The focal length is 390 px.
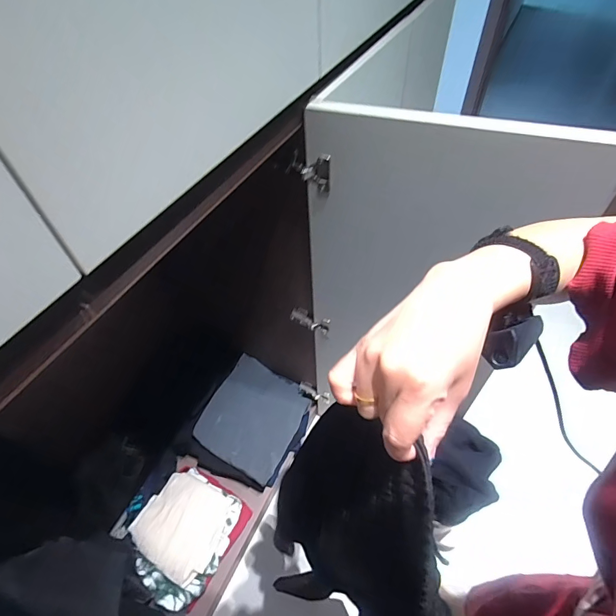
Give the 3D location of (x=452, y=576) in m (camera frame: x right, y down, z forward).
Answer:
(0.372, 0.691, 0.993)

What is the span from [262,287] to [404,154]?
562 millimetres

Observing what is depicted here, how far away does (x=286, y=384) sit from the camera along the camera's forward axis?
1.244m

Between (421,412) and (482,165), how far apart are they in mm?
426

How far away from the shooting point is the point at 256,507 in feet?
3.668

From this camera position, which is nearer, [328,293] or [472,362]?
[472,362]

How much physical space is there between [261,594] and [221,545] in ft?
0.651

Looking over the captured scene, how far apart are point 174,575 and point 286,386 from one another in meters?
0.560

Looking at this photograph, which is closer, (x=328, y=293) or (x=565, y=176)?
(x=565, y=176)

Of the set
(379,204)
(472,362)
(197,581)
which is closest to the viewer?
(472,362)

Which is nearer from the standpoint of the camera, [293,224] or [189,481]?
[293,224]

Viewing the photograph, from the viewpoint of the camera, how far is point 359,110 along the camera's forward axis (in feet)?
1.706

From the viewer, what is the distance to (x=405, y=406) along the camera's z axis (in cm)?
20.9

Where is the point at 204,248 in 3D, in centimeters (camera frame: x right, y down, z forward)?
(-24.4, -14.2, 91.1)

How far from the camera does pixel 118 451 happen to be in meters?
1.087

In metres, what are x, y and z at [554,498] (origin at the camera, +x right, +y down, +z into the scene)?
(0.616, 0.477, 0.965)

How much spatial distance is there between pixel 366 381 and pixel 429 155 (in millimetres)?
403

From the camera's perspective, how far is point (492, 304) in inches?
10.18

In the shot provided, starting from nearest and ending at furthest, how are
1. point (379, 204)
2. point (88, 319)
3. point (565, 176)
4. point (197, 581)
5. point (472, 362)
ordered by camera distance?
point (472, 362) → point (88, 319) → point (565, 176) → point (379, 204) → point (197, 581)

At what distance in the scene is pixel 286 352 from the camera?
3.806 ft

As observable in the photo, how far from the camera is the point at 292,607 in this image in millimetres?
1009

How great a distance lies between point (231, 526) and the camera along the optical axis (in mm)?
1013

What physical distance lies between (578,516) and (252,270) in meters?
0.989
